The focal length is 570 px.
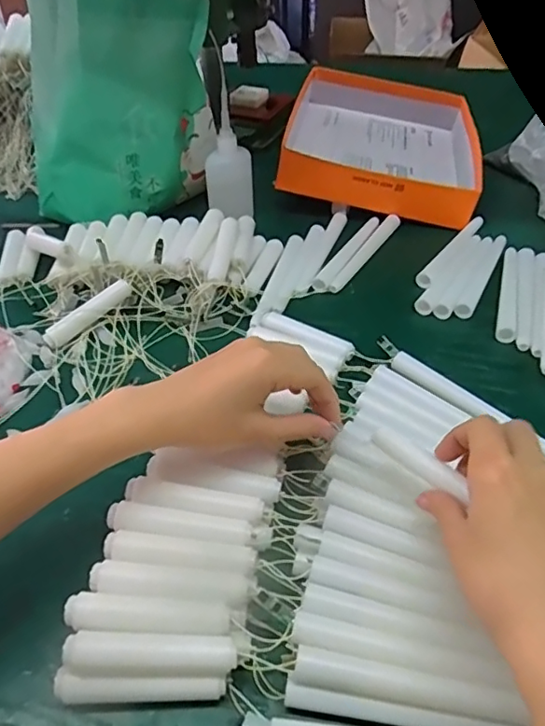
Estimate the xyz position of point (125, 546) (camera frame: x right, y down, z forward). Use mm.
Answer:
(-89, 110, 344)

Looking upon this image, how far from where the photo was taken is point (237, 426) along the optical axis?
0.350m

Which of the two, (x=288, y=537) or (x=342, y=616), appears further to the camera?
(x=288, y=537)

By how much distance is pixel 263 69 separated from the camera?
1.011 metres

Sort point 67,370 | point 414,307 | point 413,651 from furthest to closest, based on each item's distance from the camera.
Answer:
point 414,307
point 67,370
point 413,651

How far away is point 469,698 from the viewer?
0.943ft

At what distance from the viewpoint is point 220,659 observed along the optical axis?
11.88 inches

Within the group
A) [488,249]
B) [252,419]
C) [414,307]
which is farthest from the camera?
[488,249]

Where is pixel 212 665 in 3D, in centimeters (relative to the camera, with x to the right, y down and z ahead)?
(-3.2, 16.0, 30.1)

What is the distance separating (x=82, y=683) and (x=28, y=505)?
9.8cm

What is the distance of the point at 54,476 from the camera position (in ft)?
1.035

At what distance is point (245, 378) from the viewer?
1.119 feet

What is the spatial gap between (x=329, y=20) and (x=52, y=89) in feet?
6.509

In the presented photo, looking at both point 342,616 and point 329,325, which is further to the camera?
point 329,325

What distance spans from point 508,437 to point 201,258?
36.0cm

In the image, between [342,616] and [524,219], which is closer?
[342,616]

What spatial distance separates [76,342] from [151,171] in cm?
22.3

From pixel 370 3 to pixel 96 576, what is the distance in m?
2.301

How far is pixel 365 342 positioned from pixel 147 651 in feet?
1.048

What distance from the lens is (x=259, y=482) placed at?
376 mm

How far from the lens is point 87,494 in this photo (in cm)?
41.0

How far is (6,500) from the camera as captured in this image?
0.305m

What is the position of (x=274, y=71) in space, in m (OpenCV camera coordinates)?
(0.004, -0.514, 1.007)
